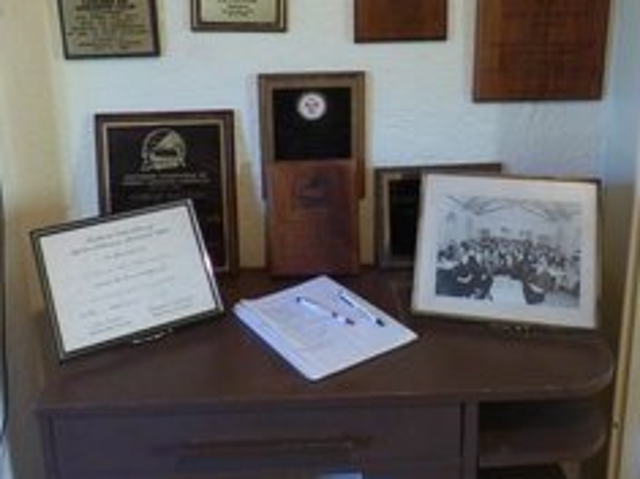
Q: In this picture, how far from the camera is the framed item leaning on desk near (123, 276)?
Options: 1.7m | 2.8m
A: 1.7m
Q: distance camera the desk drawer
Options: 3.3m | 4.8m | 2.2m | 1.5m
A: 1.5m
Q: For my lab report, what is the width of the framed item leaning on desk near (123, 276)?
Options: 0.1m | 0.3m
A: 0.3m
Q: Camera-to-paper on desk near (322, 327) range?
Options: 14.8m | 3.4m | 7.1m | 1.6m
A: 1.6m
